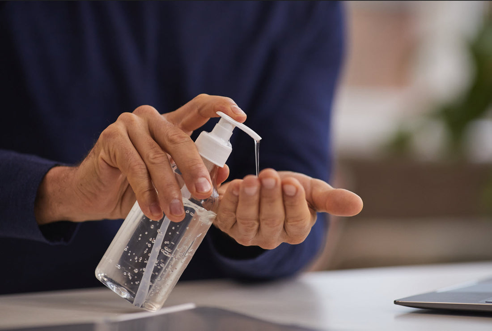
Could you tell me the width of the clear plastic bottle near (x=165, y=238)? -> 62 millimetres.
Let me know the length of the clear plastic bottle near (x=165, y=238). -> 173 millimetres.
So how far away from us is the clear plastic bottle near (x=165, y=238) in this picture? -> 591 millimetres.
